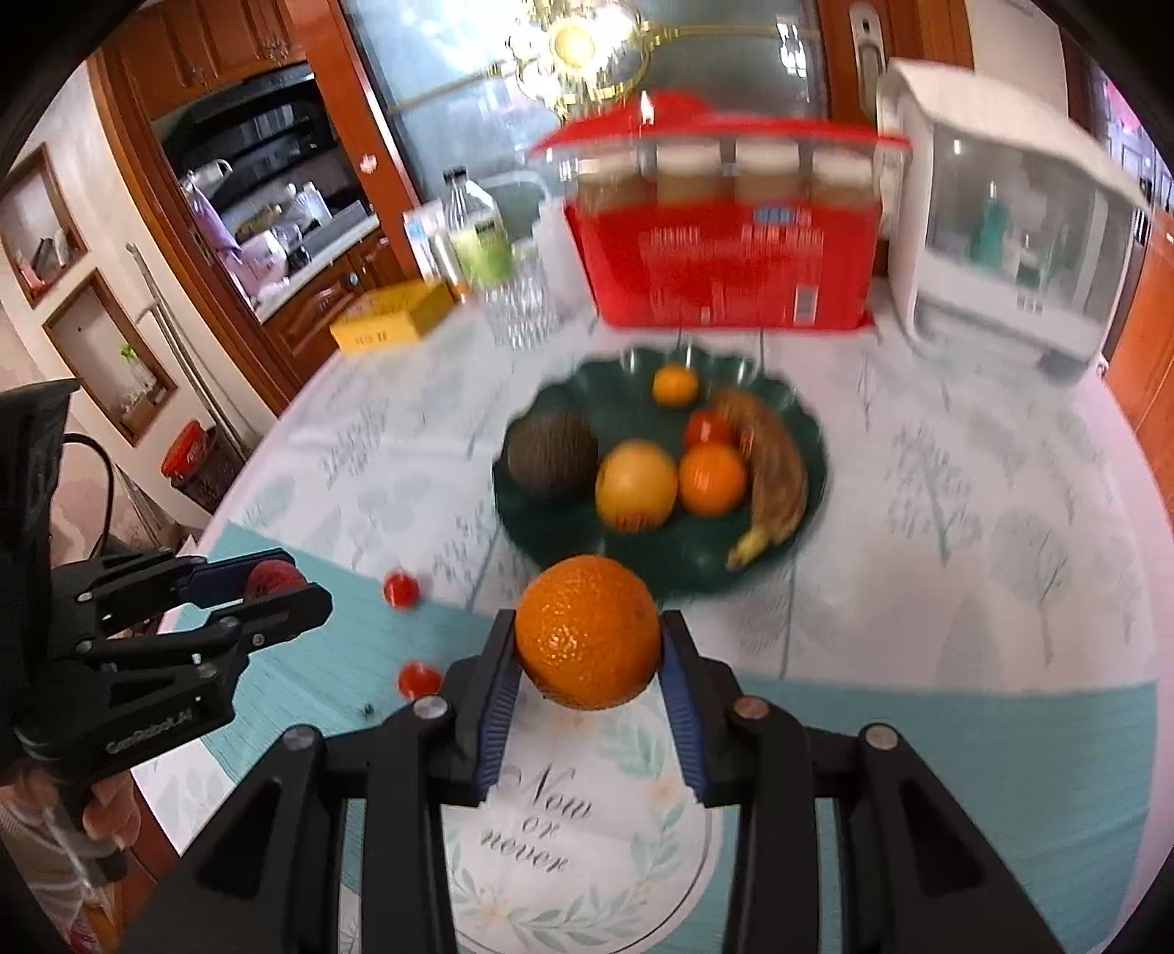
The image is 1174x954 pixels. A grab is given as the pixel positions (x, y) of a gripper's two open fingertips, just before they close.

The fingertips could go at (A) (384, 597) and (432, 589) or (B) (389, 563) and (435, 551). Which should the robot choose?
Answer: A

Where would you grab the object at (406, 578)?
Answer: [[388, 621], [426, 570]]

